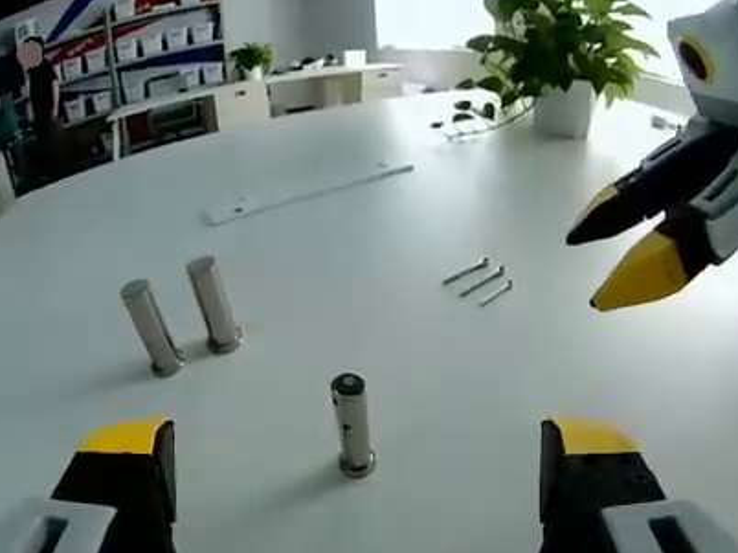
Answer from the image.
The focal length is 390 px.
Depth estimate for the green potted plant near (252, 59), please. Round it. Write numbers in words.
One hundred seventeen inches.
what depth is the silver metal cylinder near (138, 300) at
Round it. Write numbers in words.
Eight inches.
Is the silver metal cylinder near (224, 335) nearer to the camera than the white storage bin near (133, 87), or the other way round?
The silver metal cylinder.
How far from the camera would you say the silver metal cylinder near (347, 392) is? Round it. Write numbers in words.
Five inches.
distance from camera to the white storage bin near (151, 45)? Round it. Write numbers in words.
One hundred fifty-seven inches.
